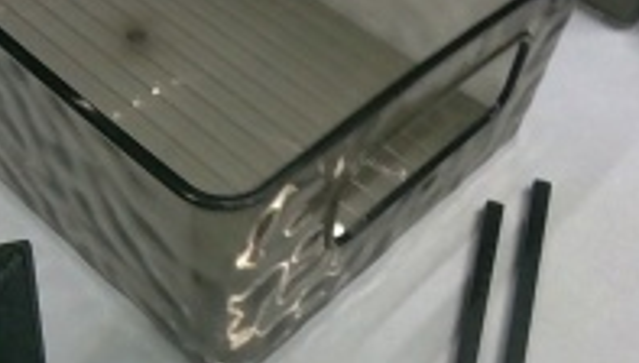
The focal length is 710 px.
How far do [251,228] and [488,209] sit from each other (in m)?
0.119

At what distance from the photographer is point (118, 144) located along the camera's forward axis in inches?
5.39

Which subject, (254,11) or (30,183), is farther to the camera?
(254,11)

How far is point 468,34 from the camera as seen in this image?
170mm

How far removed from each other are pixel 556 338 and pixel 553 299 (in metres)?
0.014

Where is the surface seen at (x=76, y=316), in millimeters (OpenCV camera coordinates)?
(-68, 38, 195)

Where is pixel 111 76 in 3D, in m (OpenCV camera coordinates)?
(-0.075, -0.038, 0.259)

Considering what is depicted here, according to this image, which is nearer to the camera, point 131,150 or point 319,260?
point 131,150

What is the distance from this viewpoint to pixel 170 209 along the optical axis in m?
0.139

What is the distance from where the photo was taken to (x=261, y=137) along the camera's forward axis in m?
0.248

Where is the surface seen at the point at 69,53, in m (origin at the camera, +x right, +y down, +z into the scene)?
(-0.092, -0.047, 0.264)

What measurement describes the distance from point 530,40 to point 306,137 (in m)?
0.083

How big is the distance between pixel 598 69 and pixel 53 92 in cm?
22.6

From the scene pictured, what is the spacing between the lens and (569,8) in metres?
0.213

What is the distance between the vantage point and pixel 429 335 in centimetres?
20.2

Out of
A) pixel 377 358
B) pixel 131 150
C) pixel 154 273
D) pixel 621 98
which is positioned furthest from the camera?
pixel 621 98

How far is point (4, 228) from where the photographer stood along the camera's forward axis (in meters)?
0.212

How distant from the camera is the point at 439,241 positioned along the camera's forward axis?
226mm

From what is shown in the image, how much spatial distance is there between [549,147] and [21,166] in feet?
0.587

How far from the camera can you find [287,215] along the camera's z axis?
0.145m

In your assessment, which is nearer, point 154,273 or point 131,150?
point 131,150

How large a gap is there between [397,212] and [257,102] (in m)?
0.082

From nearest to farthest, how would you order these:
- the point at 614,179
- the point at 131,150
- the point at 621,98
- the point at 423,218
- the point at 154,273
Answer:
1. the point at 131,150
2. the point at 154,273
3. the point at 423,218
4. the point at 614,179
5. the point at 621,98
